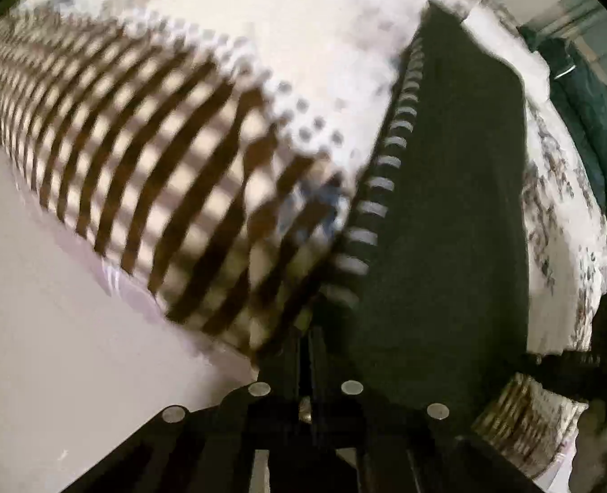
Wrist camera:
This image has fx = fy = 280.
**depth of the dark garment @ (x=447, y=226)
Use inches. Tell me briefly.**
From the lens, the dark garment @ (x=447, y=226) is about 7.5 inches away.

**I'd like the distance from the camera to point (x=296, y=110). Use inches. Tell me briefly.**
The estimated depth of point (x=296, y=110) from the camera is 7.9 inches.

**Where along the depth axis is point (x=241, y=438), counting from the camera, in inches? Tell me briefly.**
Point (x=241, y=438) appears at a camera distance of 2.3 inches.

